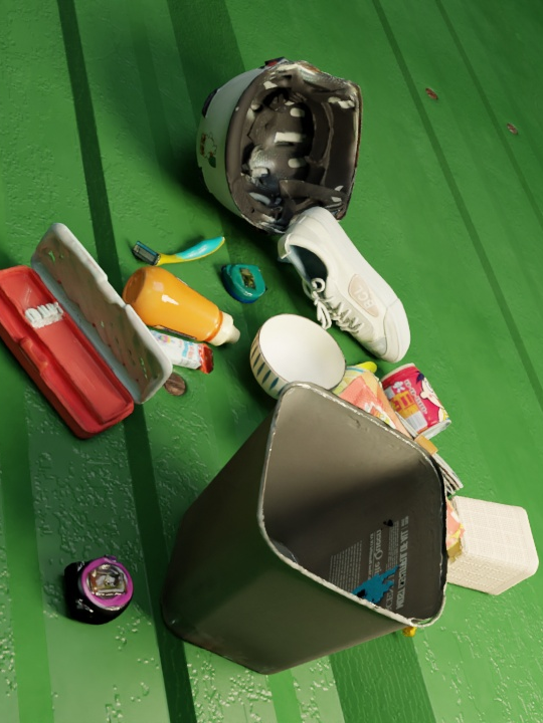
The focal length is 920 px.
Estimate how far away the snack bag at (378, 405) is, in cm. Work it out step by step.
Edges: (349, 367), (464, 534)
Physical span ≈ 22.6 cm
Span in pixels = √((464 − 349)² + (534 − 367)²) = 203 px
Depth = focal length × physical span ÷ span in pixels = 920 × 22.6 ÷ 203 = 102.4 cm
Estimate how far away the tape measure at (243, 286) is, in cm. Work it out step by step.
Edges: (222, 283), (265, 283)
Physical span ≈ 5.5 cm
Span in pixels = 265 − 222 = 43 px
Depth = focal length × physical span ÷ span in pixels = 920 × 5.5 ÷ 43 = 117.7 cm
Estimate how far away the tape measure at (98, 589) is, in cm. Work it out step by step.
Edges: (63, 589), (133, 589)
Physical span ≈ 6.3 cm
Span in pixels = 133 − 63 = 70 px
Depth = focal length × physical span ÷ span in pixels = 920 × 6.3 ÷ 70 = 82.8 cm
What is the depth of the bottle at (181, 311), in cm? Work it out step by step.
Edges: (133, 272), (233, 343)
Physical span ≈ 14.2 cm
Span in pixels = √((233 − 133)² + (343 − 272)²) = 123 px
Depth = focal length × physical span ÷ span in pixels = 920 × 14.2 ÷ 123 = 106.2 cm
